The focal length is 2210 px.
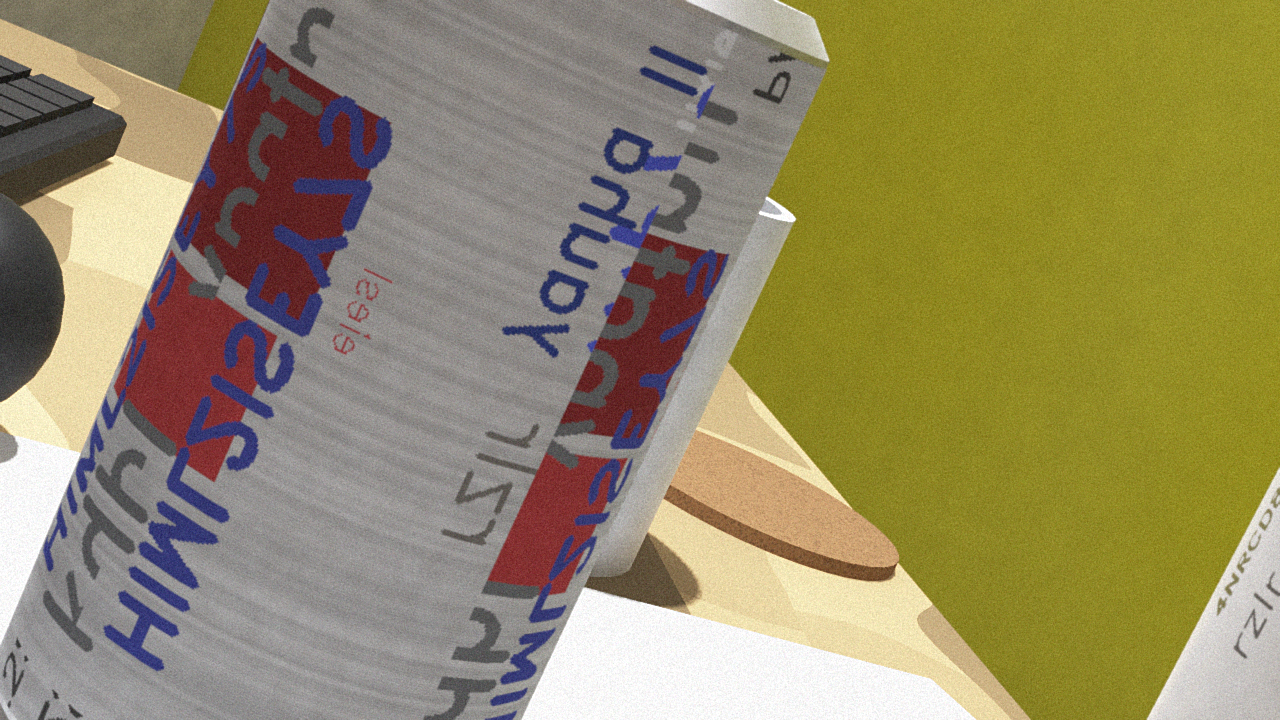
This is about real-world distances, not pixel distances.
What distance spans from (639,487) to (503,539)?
0.630ft

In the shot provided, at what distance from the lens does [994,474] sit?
3347mm

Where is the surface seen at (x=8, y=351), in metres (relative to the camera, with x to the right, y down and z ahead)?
(-0.102, -0.001, 0.357)

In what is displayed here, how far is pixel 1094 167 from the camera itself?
331.0cm

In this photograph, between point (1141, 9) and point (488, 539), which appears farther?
point (1141, 9)

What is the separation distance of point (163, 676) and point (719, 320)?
205 millimetres

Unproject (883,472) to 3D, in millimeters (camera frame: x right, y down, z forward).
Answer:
(382, 176, 3463)

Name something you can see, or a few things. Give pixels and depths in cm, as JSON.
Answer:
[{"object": "coaster", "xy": [777, 511], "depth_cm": 56.9}]

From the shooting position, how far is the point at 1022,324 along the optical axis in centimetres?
334.9

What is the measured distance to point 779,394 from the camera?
3597 mm

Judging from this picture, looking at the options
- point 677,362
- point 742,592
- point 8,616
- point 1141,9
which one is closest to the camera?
point 677,362

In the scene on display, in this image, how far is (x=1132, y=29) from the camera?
3.300 meters

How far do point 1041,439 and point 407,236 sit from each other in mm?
3126

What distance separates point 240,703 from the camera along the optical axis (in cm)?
25.7

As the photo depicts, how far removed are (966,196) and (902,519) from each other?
51.2 centimetres

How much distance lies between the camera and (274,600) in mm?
255

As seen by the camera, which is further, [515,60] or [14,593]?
[14,593]

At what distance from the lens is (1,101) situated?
1.833 feet
